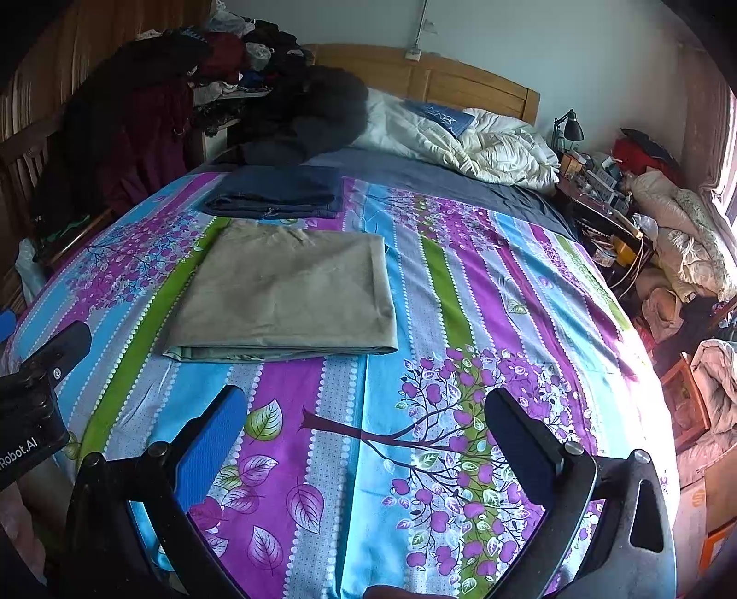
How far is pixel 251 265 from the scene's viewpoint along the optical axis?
424 mm

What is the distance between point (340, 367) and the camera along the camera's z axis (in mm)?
342

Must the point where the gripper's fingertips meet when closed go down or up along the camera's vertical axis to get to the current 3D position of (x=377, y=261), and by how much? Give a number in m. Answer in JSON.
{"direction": "up", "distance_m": 0.108}

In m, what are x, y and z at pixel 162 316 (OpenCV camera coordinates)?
(-0.305, 0.013, 0.344)

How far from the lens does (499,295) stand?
1.636ft

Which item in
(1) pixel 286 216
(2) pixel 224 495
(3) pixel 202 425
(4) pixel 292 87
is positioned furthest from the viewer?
(4) pixel 292 87

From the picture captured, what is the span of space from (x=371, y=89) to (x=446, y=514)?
1.539 m

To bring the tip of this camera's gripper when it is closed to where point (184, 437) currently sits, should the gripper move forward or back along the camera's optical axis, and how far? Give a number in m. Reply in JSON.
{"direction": "back", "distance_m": 0.061}

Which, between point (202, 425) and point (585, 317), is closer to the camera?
point (202, 425)

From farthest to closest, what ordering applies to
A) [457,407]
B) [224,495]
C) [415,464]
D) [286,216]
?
1. [286,216]
2. [457,407]
3. [415,464]
4. [224,495]

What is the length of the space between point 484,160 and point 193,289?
1.185m

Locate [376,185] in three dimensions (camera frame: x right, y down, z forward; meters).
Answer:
(0.028, -0.352, 0.765)

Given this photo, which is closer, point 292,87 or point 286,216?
point 286,216

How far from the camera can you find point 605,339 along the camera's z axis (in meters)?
0.441

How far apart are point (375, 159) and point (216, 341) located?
2.967 ft

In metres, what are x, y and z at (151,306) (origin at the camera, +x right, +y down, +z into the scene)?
(-0.338, -0.003, 0.351)

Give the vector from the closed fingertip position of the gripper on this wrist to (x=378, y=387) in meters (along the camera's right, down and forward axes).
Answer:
(0.013, 0.059, 0.202)

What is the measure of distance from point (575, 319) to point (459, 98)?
1476 millimetres

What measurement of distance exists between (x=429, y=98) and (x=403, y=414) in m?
1.693

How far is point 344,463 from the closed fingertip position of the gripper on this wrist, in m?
0.184

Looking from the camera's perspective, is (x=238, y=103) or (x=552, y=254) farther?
(x=238, y=103)

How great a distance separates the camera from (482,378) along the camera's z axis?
35.9 cm

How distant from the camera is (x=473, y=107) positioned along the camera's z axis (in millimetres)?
1269

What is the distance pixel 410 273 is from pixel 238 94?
1343mm

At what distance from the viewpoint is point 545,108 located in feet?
3.812

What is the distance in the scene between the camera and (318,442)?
276 mm

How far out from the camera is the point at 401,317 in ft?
1.379
